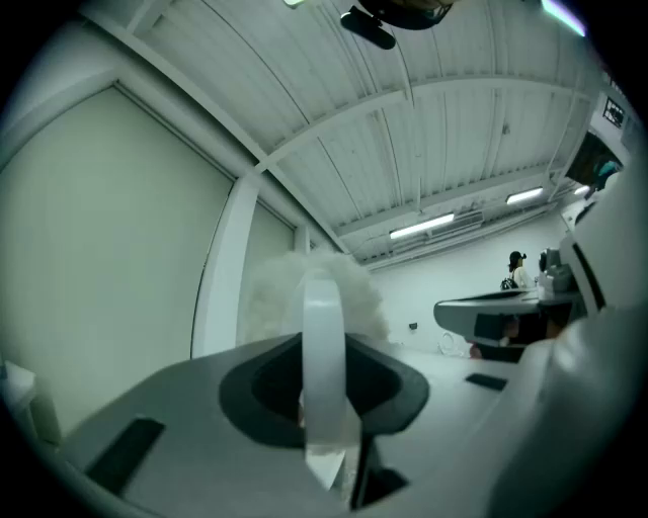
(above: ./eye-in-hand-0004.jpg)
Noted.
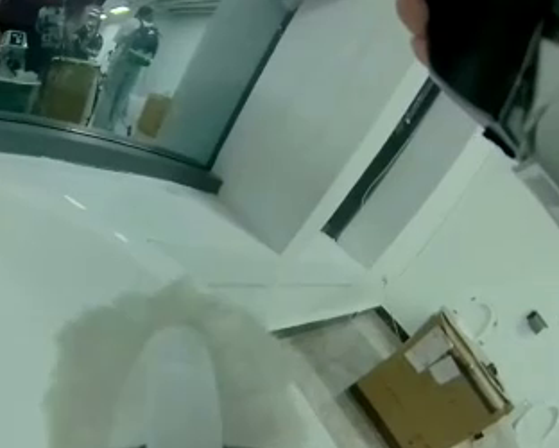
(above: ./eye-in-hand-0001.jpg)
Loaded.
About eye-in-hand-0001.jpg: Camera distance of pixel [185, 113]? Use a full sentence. From where the picture was taken, pixel [185, 113] is about 0.89 m away.
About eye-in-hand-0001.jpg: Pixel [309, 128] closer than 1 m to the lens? Yes
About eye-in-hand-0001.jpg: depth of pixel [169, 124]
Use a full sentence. The depth of pixel [169, 124] is 0.92 m.
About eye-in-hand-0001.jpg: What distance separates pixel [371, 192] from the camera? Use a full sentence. Pixel [371, 192] lies at roughly 1.41 m from the camera.
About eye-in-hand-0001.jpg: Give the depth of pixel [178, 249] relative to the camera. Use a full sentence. Seen from the camera, pixel [178, 249] lies at a depth of 0.42 m.
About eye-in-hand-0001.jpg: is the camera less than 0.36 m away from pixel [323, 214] No
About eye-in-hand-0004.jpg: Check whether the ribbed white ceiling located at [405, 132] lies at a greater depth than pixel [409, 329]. No
